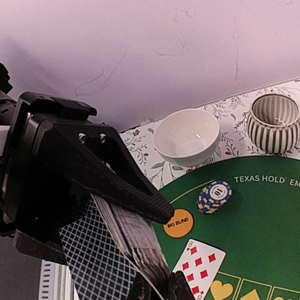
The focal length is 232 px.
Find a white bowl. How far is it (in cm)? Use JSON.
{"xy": [187, 136], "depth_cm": 43.4}
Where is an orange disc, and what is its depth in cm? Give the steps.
Location: (178, 223)
Edge pixels: (171, 236), (189, 211)
Size in pixels = sqrt((189 - 171)^2 + (236 - 211)^2) = 31 px
Real size: about 5.0 cm
Depth = focal length * real size / size in pixels = 232 * 5.0 / 31 = 37.4 cm
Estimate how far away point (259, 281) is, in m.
0.27
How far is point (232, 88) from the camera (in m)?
0.56
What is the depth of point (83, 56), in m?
0.46
